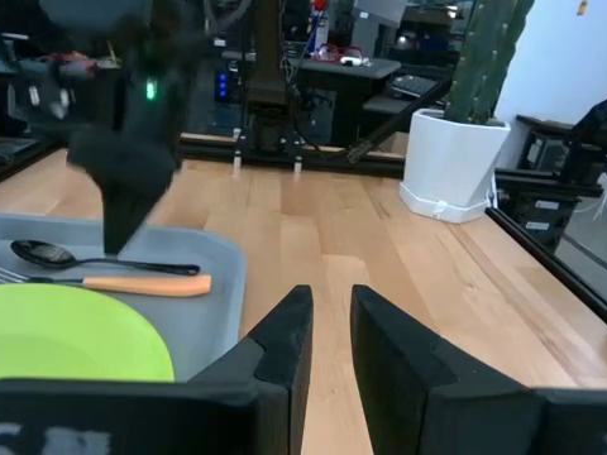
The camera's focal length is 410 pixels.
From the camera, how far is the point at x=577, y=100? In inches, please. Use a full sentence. In camera coordinates, the point at x=577, y=100 has a depth of 111.7 in.
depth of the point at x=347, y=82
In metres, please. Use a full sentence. Along the camera's viewing axis, the point at x=347, y=82 is 1.127 m out.
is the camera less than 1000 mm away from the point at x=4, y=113 No
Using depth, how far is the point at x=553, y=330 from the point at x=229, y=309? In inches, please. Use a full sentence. Taking depth into account, the point at x=553, y=330 and the point at x=229, y=309 are 12.7 in apart.
